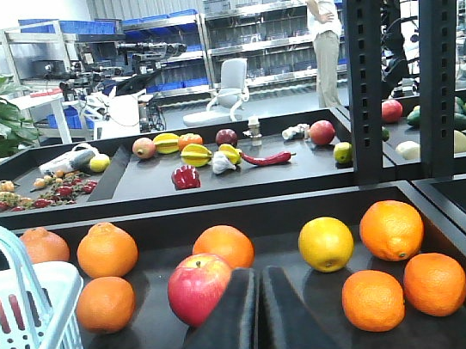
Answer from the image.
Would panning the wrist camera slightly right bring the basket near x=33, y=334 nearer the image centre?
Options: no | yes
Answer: no
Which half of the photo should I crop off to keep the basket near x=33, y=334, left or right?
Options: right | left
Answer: right
